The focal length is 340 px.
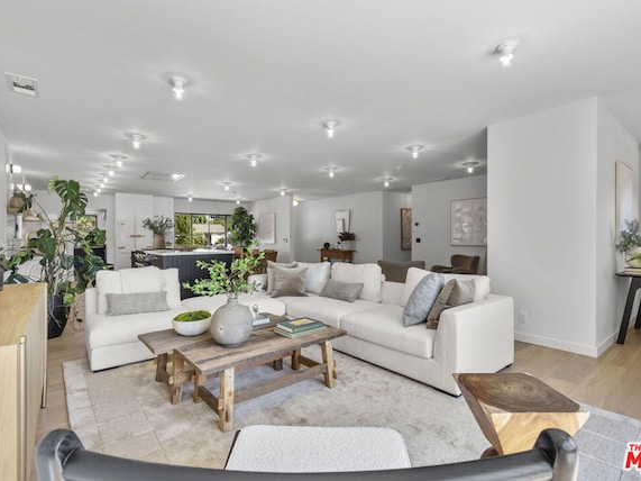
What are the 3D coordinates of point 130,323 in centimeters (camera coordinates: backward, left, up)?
(-303, 172, -75)

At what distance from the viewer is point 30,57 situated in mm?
2405

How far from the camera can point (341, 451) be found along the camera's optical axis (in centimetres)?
109

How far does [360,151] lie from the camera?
5098 millimetres

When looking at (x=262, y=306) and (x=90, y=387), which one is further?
(x=262, y=306)

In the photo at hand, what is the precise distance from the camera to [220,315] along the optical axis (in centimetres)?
236

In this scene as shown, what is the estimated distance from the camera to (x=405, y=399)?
8.08 feet

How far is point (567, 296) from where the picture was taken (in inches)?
134

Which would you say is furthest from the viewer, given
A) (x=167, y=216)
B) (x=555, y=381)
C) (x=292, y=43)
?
(x=167, y=216)

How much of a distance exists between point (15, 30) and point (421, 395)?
12.0ft

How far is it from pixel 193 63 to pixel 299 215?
9.36 meters

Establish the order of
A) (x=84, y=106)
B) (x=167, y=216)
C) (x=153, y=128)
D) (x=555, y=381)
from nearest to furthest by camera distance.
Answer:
1. (x=555, y=381)
2. (x=84, y=106)
3. (x=153, y=128)
4. (x=167, y=216)

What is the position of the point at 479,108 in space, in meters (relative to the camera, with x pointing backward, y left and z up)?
(-3.42, -1.62, 1.34)

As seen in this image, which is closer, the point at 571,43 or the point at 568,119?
the point at 571,43

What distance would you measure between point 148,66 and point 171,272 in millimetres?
2148

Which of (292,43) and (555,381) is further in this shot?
(555,381)

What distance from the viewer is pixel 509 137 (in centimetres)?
378

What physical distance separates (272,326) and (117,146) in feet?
12.2

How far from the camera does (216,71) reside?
8.64 feet

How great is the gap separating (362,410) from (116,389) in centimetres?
190

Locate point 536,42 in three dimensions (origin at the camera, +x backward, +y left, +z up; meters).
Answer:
(-2.25, -1.44, 1.32)

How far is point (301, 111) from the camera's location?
3.51 metres

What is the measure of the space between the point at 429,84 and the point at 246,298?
3.03m
